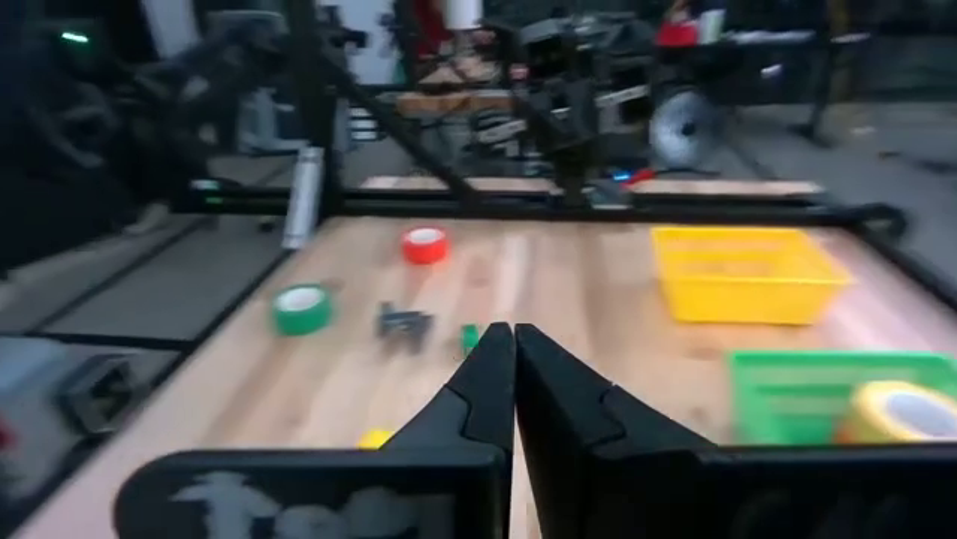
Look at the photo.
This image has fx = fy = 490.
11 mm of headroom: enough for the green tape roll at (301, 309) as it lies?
Nope
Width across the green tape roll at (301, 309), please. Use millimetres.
57 mm
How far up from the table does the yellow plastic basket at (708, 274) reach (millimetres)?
55 mm
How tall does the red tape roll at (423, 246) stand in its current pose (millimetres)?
25 mm
